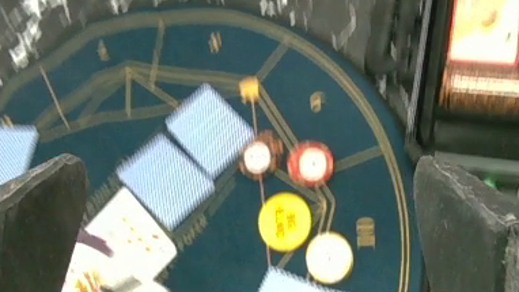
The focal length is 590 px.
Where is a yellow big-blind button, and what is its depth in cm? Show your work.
Pixel: (285, 215)
Edges: (284, 193), (284, 250)
Size in pixels = 250 - 193 = 57 px
True size ≈ 5.4 cm
Distance = focal length × true size / size in pixels = 590 × 5.4 / 57 = 55.9 cm
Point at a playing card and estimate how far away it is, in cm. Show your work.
Pixel: (125, 227)
Edges: (113, 255), (153, 218)
Size in pixels = √((153 - 113)² + (255 - 218)²) = 54 px
True size ≈ 5.3 cm
Distance = focal length × true size / size in pixels = 590 × 5.3 / 54 = 57.9 cm
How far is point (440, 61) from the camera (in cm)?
55.9
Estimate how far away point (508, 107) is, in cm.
52.3
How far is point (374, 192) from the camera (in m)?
0.550
